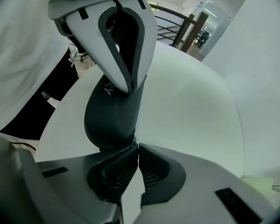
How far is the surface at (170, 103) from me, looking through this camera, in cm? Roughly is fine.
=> The surface at (170, 103) sits about 18 cm away.
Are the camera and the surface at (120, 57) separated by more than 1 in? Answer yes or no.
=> Yes
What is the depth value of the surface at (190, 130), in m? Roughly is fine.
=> About 0.16 m.
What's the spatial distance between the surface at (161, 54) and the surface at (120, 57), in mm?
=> About 277 mm, straight-line.
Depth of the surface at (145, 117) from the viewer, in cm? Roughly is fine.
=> The depth is 15 cm.
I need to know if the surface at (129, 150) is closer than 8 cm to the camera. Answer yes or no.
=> No
